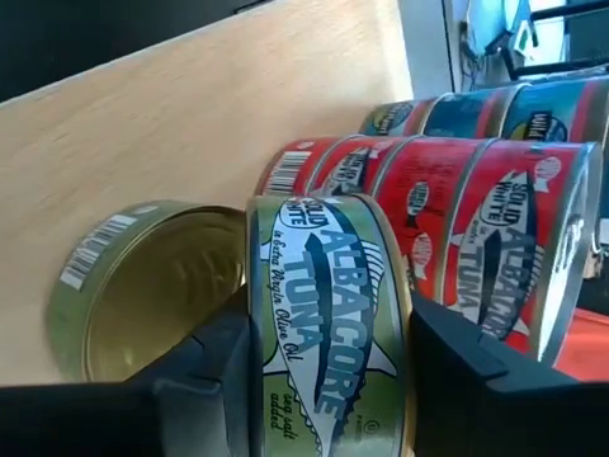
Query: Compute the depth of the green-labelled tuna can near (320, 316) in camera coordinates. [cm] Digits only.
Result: 8.1
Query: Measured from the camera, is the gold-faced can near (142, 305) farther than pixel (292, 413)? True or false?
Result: True.
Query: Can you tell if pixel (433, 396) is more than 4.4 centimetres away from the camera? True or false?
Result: True.
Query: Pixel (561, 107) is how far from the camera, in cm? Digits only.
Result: 18.0
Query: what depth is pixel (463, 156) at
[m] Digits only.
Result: 0.141
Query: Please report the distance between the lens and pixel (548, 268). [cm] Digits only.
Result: 11.3
